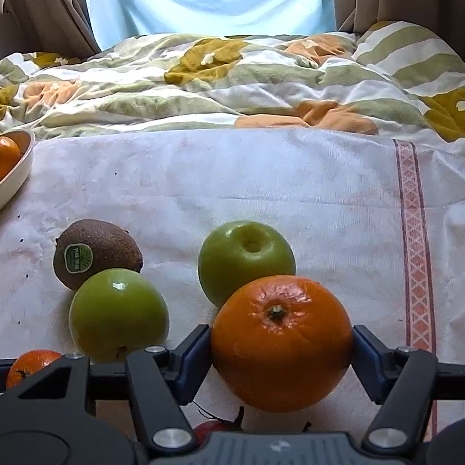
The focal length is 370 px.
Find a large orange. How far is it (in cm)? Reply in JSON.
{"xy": [282, 334], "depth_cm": 11.8}
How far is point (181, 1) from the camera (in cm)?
130.8
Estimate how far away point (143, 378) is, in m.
0.081
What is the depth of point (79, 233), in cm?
21.1
